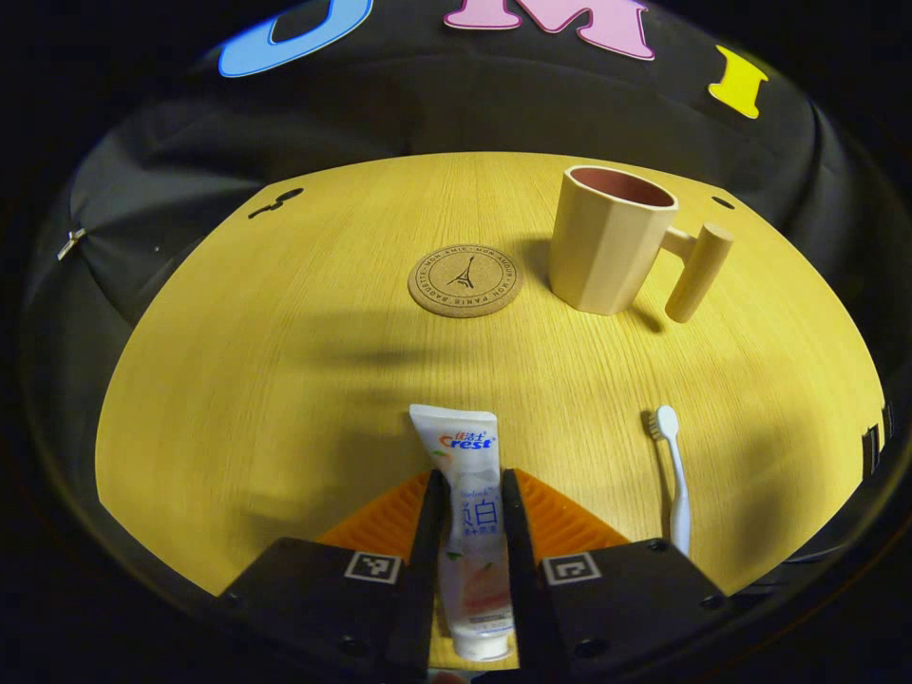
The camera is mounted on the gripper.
Input: To approach the white toothpaste tube from the side away from the beige cup, do I come in from the right or left, in the camera view?
A. left
B. right
Output: A
Input: If you widened the canvas to add room next to the beige cup on the side away from the white toothpaste tube, which edge would you extend, left or right?
A. right
B. left
Output: A
Input: Turn the image a quarter turn anticlockwise: which of the white toothpaste tube or the beige cup is then nearer the left-hand edge?
A. the white toothpaste tube
B. the beige cup
Output: B
